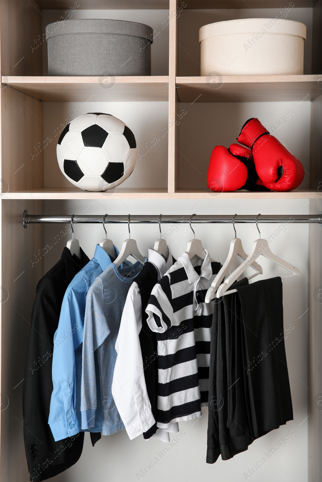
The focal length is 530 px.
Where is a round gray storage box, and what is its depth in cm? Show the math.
Pixel: (99, 47)
Opposite edges: (47, 47), (150, 48)
Apparent size = sqrt((150 - 47)**2 + (48 - 47)**2) = 103 px
Actual size ~ 27.6 cm
Distance = focal length * actual size / apparent size = 530 * 27.6 / 103 = 142.0 cm
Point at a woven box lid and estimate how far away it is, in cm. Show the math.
Pixel: (99, 28)
Opposite edges: (46, 27), (152, 29)
Apparent size = sqrt((152 - 46)**2 + (29 - 27)**2) = 106 px
Actual size ~ 28.4 cm
Distance = focal length * actual size / apparent size = 530 * 28.4 / 106 = 142.0 cm
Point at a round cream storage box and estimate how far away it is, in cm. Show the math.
Pixel: (252, 47)
Opposite edges: (201, 49), (303, 45)
Apparent size = sqrt((303 - 201)**2 + (49 - 45)**2) = 102 px
Actual size ~ 27.3 cm
Distance = focal length * actual size / apparent size = 530 * 27.3 / 102 = 141.9 cm
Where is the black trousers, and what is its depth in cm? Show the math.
Pixel: (247, 369)
Opposite edges: (235, 454), (257, 282)
Apparent size = sqrt((257 - 235)**2 + (454 - 282)**2) = 173 px
Actual size ~ 48.2 cm
Distance = focal length * actual size / apparent size = 530 * 48.2 / 173 = 147.7 cm
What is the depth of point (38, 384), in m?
1.449
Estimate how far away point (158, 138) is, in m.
1.723
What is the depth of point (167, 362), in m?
1.457
